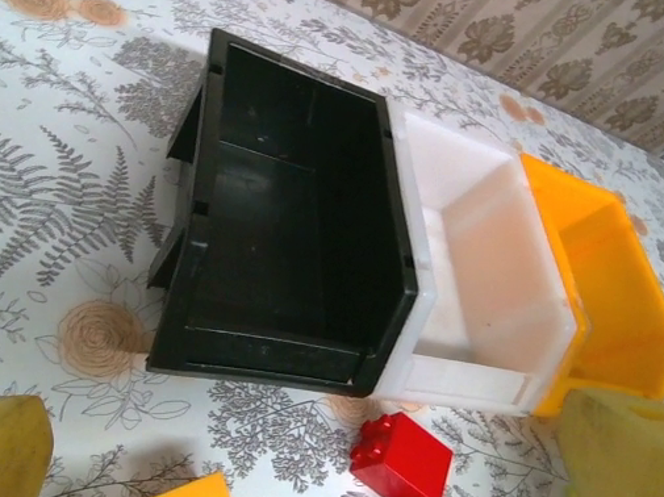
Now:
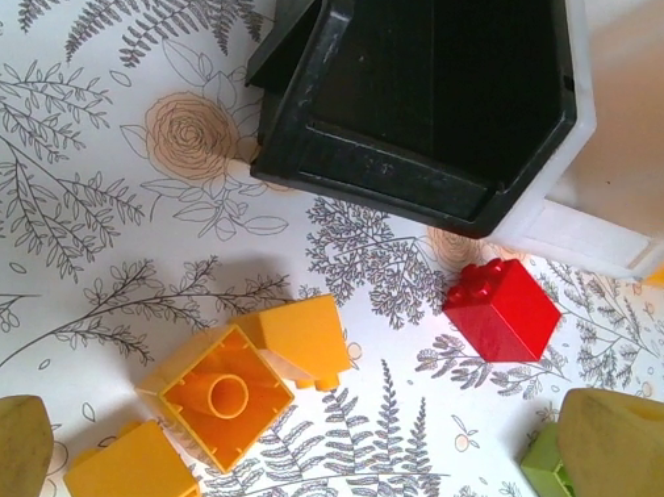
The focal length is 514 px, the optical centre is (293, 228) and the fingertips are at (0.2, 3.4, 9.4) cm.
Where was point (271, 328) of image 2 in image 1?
out of view
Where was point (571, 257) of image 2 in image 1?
[457, 401]
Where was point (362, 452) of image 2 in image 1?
out of view
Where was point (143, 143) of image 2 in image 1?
[56, 350]
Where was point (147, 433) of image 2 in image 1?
out of view
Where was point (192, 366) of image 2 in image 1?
out of view
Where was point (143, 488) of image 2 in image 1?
out of view
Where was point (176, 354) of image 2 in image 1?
out of view
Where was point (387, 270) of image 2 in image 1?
[288, 435]
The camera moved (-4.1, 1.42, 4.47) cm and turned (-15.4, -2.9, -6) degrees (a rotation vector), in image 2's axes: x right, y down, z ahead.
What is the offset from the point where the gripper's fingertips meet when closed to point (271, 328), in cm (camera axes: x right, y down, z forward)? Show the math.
In image 1: out of view, so can't triangulate
Depth by eye ~ 17.8 cm
Right of the camera = (x - centre x) * depth / focal length = (271 - 293) * 17.8 / 514 = -0.8 cm
Down from the camera = (y - centre y) * depth / focal length = (328 - 228) * 17.8 / 514 = 3.5 cm
From the fingertips = (right, down, depth) - fingertips = (-0.8, 3.5, 17.8) - (0.2, 3.4, 9.4) = (-1.0, 0.1, 8.4) cm
Would the fingertips close on that exact spot? no
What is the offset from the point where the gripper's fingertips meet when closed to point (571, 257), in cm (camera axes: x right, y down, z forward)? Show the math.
In image 1: (457, 401)
Lens distortion: small
Without the rotation = (457, 401) rotated by (15.4, 2.9, 6) degrees = (465, 275)
Parallax in x = 465 - 571 = -106 px
Pixels from centre = 465 - 293 = 172 px
Depth = (focal length * move right - pixels from centre * move ahead) / parallax = (514 * (-4.1) - 172 * 4.47) / (-106) = (-2107.4 - 768.84) / (-106) = -2876.24 / (-106) = 27.1 cm
Right of the camera = (x - centre x) * depth / focal length = (571 - 293) * 27.1 / 514 = 14.7 cm
Down from the camera = (y - centre y) * depth / focal length = (257 - 228) * 27.1 / 514 = 1.5 cm
From the fingertips = (right, down, depth) - fingertips = (14.7, 1.5, 27.1) - (0.2, 3.4, 9.4) = (14.5, -1.9, 17.7) cm
Would the fingertips close on that exact spot? no
